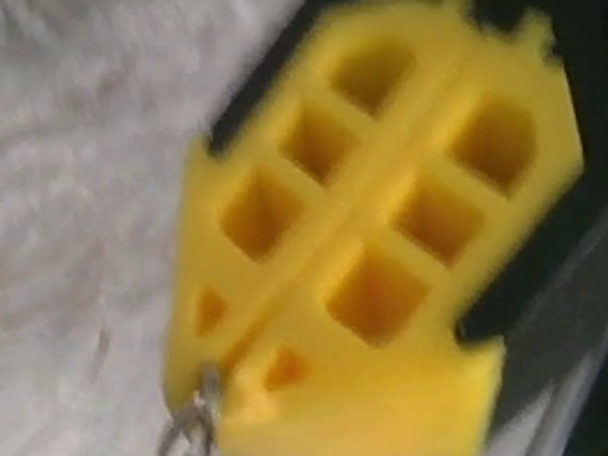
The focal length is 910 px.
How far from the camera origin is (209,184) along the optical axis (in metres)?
0.124

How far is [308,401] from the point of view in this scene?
4.41 inches

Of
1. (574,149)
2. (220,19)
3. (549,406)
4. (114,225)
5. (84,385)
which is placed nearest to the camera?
(574,149)

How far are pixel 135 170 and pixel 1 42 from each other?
0.268 feet

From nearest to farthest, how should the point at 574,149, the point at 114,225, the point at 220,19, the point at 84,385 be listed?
the point at 574,149
the point at 84,385
the point at 114,225
the point at 220,19

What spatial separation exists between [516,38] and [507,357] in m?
0.039

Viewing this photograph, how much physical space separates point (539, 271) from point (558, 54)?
0.027 m

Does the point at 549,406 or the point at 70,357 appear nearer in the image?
the point at 70,357

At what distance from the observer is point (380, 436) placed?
0.117 meters

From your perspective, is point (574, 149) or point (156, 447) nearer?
point (574, 149)

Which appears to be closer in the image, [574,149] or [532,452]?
[574,149]

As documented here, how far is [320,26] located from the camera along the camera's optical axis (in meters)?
0.126

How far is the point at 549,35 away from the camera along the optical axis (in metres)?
0.116

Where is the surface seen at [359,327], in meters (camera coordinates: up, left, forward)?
(-0.013, -0.007, 0.120)

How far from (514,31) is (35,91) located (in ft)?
1.003

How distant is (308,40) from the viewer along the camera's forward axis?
0.126 m

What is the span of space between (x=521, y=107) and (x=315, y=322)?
0.118ft

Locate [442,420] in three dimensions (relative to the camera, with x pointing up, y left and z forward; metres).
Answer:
(-0.023, -0.016, 0.114)

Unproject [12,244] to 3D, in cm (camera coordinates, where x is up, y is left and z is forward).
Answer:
(-0.7, 12.0, 36.1)

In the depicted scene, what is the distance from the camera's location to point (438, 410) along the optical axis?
11.2cm

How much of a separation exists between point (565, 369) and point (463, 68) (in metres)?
0.048

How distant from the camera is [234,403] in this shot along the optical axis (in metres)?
0.114

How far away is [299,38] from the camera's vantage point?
0.414 feet
